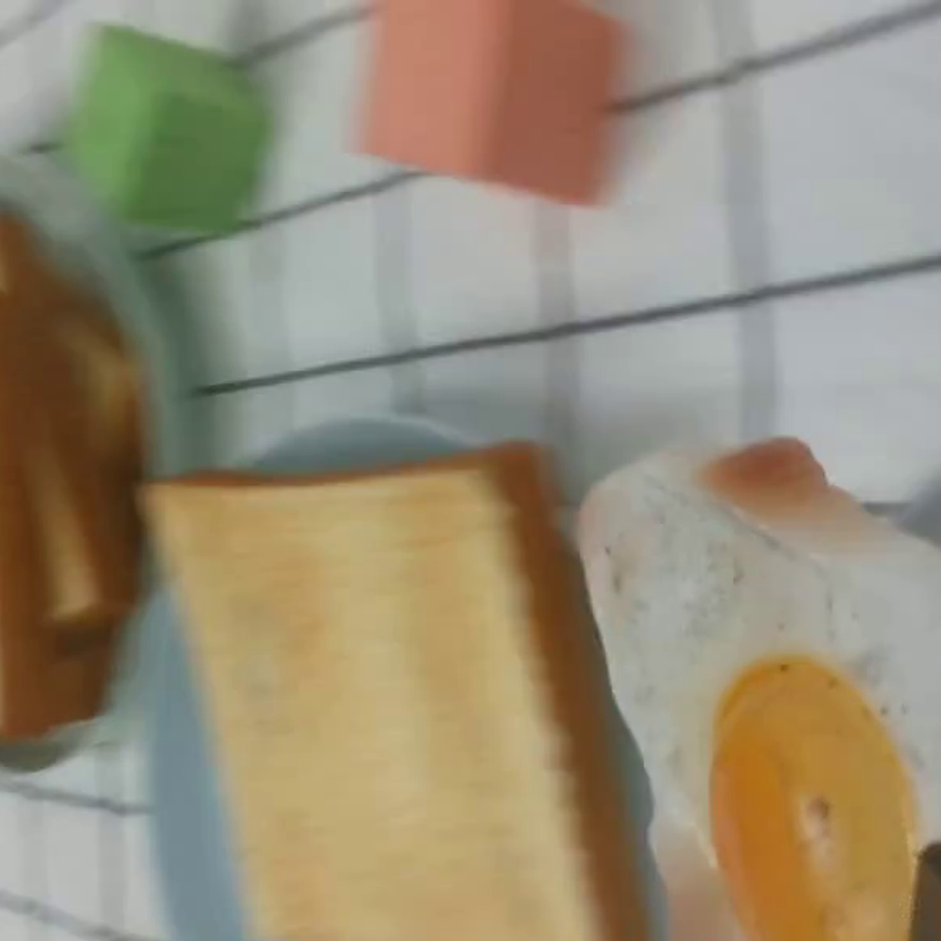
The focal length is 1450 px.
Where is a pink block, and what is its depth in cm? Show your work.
Position in the image: (491, 85)
Edges: (371, 74), (607, 106)
Span in pixels = √((607 − 371)² + (106 − 74)²) = 238 px
Physical span ≈ 4.5 cm
Depth = focal length × physical span / span in pixels = 1450 × 4.5 / 238 = 27.4 cm
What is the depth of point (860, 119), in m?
0.245
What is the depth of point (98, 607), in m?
0.369
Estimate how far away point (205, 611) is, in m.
0.336
